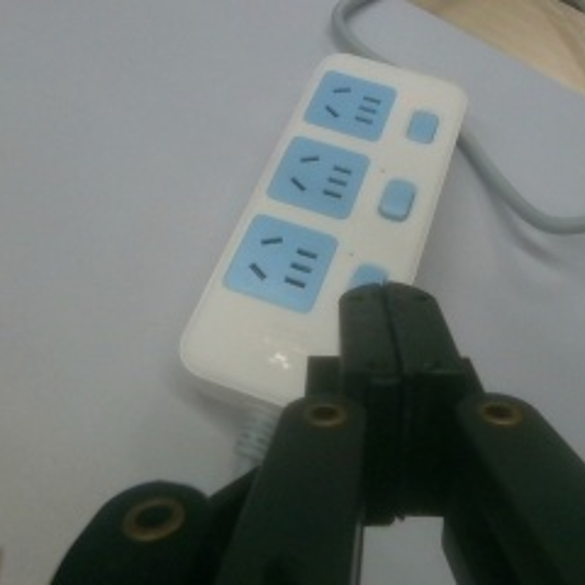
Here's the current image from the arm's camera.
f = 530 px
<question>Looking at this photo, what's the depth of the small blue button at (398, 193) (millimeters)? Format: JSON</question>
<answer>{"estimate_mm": 213}</answer>
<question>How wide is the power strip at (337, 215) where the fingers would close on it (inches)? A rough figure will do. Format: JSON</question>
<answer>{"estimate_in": 3}</answer>
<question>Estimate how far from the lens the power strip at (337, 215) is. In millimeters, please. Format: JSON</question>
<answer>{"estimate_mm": 208}</answer>
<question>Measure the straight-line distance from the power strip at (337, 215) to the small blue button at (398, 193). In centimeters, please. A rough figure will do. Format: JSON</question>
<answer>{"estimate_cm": 3}</answer>
